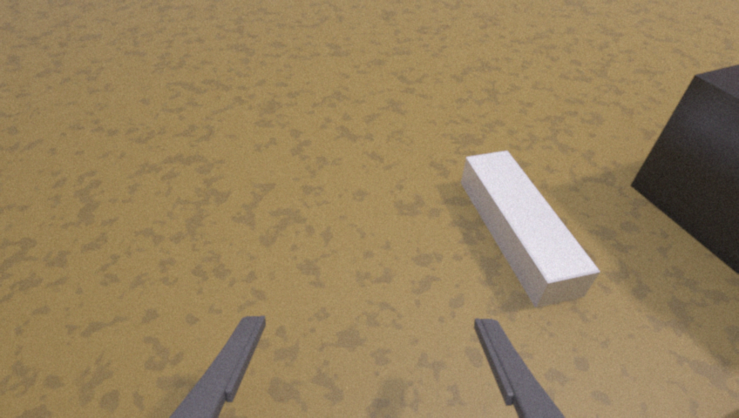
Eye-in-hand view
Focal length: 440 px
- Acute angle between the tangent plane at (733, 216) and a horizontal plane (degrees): 90°
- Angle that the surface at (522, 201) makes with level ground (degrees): 0°
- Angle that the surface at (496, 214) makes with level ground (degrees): 90°
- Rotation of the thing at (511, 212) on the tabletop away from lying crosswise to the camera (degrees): 76°
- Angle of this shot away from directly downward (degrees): 45°
